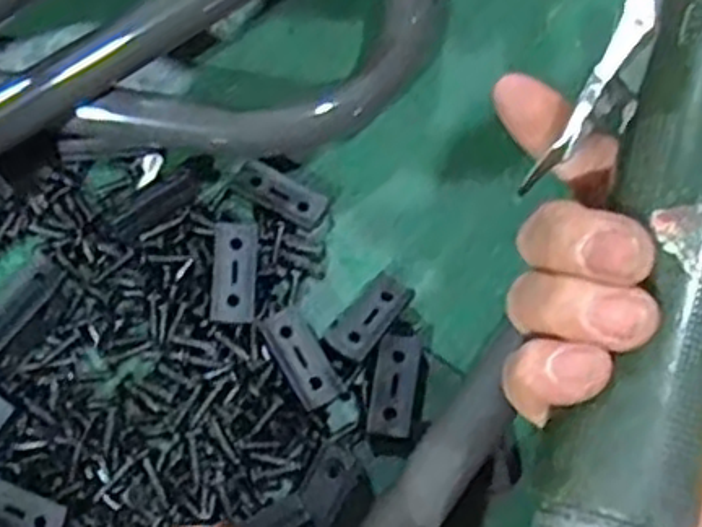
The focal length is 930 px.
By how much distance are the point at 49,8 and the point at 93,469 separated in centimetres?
19.0

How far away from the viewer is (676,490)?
0.216m

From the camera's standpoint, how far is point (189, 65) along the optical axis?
0.364 metres

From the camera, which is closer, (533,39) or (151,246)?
(151,246)

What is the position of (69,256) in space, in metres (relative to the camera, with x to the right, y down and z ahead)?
(-0.099, -0.003, 0.329)

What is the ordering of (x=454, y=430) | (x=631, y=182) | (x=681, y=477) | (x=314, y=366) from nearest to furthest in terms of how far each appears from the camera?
(x=681, y=477), (x=631, y=182), (x=454, y=430), (x=314, y=366)

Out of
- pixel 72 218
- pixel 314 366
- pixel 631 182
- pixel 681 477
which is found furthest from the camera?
pixel 72 218

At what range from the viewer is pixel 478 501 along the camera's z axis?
0.300m

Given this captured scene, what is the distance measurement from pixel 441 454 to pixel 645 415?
7.3 cm

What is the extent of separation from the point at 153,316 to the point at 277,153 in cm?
7.7

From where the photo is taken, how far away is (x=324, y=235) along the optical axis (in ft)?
1.113

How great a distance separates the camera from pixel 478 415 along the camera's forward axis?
0.272m

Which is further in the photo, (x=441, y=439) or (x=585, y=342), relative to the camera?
(x=441, y=439)

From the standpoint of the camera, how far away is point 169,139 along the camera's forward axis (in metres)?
0.338

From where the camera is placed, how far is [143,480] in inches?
11.65

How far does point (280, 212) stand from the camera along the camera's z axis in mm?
335

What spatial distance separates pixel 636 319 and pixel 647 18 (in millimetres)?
89

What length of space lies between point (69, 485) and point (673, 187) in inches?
7.92

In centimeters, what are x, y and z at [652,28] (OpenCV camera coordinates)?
(8.1, -6.3, 25.1)

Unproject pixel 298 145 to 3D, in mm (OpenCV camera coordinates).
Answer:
(-20, -45, 353)

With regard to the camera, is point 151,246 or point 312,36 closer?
point 151,246

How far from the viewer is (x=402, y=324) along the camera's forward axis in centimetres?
32.8

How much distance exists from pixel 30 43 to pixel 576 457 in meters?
0.270
